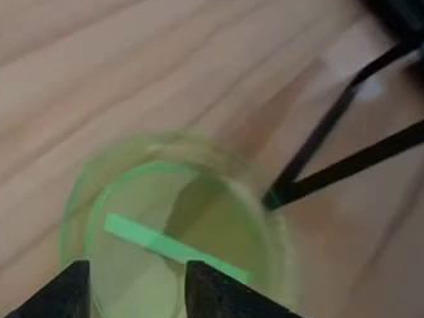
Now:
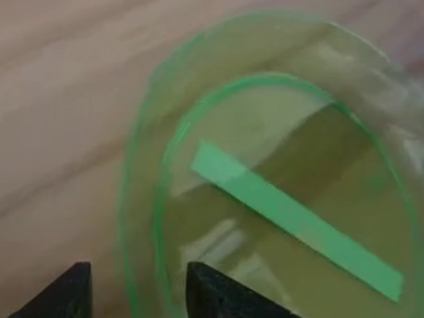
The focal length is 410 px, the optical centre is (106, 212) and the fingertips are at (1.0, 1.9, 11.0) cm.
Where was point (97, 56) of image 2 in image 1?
[41, 175]
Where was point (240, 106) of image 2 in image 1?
[134, 186]
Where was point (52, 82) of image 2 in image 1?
[16, 196]
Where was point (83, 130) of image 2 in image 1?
[36, 220]
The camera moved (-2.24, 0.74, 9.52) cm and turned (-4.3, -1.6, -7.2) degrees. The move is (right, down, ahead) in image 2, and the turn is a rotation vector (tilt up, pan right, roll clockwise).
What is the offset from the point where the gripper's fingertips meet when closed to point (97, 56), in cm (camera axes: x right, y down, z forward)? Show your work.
Same point in image 1: (41, 175)
Lens distortion: small
Without the rotation = (41, 175) rotated by (4.3, 1.6, 7.2) degrees = (59, 137)
Disparity in y = 137 - 56 = 81 px
Pixels from centre = 137 - 212 = -75 px
Depth = (focal length · move down - pixels from centre · move ahead) / disparity = (410 · 0.74 - (-75) · 9.52) / 81 = (303.4 - (-714)) / 81 = 1017.4 / 81 = 12.6 cm
Right of the camera = (x - centre x) · depth / focal length = (97 - 106) · 12.6 / 410 = -0.3 cm
Down from the camera = (y - centre y) · depth / focal length = (56 - 212) · 12.6 / 410 = -4.8 cm
Offset = (right, down, depth) - fingertips = (-0.3, -4.8, 12.6) - (1.0, 1.9, 11.0) = (-1.3, -6.7, 1.6) cm
Would the fingertips close on that exact spot? no
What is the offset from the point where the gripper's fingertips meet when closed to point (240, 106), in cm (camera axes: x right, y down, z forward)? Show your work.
Same point in image 1: (134, 186)
Lens distortion: small
Without the rotation = (134, 186) rotated by (4.3, 1.6, 7.2) degrees = (151, 159)
Disparity in x = 151 - 240 = -89 px
Pixels from centre = 151 - 106 = 45 px
Depth = (focal length · move right - pixels from centre · move ahead) / disparity = (410 · (-2.24) - 45 · 9.52) / (-89) = (-918.4 - 428.4) / (-89) = -1346.8 / (-89) = 15.1 cm
Right of the camera = (x - centre x) · depth / focal length = (240 - 106) · 15.1 / 410 = 4.9 cm
Down from the camera = (y - centre y) · depth / focal length = (106 - 212) · 15.1 / 410 = -3.9 cm
Offset = (right, down, depth) - fingertips = (4.9, -3.9, 15.1) - (1.0, 1.9, 11.0) = (3.9, -5.8, 4.1) cm
Would the fingertips close on that exact spot? no
